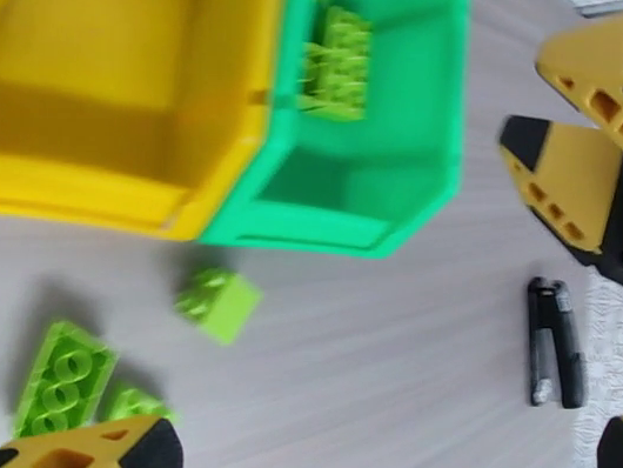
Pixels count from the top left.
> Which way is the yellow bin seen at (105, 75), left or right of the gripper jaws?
left
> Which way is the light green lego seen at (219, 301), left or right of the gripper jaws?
left
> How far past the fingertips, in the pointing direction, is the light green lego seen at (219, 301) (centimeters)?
11.8
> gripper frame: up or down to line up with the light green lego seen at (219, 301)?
down
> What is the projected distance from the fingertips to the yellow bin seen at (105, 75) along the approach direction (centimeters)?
15.0
